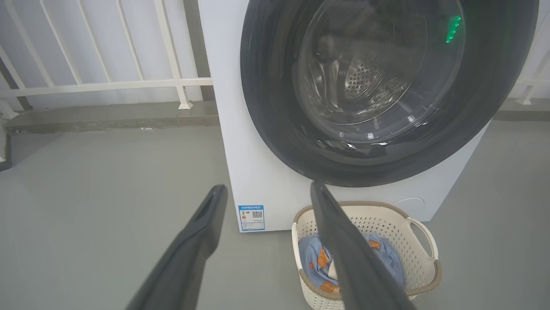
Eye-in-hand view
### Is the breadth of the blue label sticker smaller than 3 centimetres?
no

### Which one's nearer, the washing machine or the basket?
the washing machine

